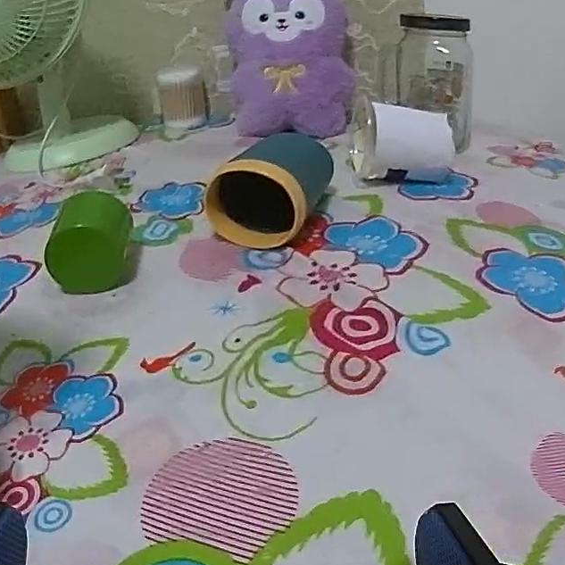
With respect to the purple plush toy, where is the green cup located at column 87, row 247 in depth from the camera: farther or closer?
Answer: Closer
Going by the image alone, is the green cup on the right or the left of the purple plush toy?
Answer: Left
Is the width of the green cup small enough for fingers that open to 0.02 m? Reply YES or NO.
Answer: NO
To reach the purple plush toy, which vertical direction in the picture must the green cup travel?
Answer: Up
